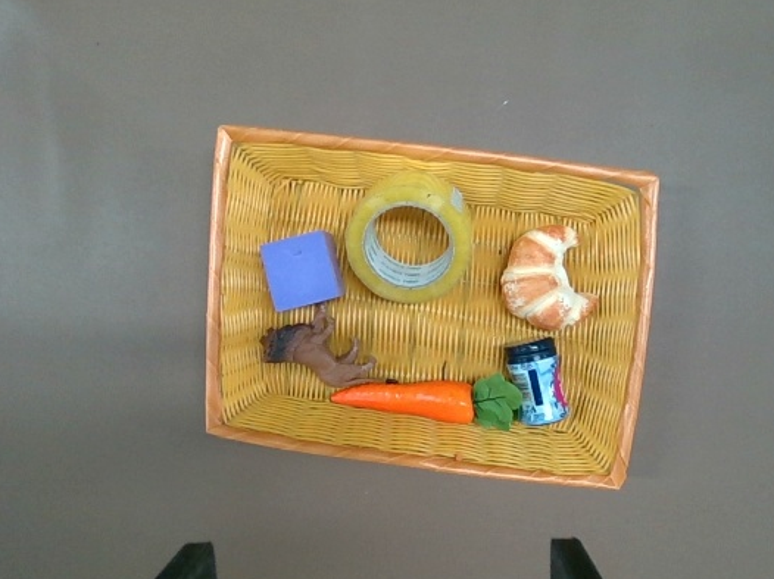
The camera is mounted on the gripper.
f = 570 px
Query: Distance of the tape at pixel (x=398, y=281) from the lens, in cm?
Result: 52.5cm
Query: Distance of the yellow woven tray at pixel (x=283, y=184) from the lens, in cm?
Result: 55.6cm
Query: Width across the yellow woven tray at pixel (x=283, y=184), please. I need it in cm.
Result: 39.4cm
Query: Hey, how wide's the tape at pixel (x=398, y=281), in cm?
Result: 10.8cm
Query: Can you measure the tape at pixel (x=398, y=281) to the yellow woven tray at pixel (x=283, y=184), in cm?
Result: 15.3cm
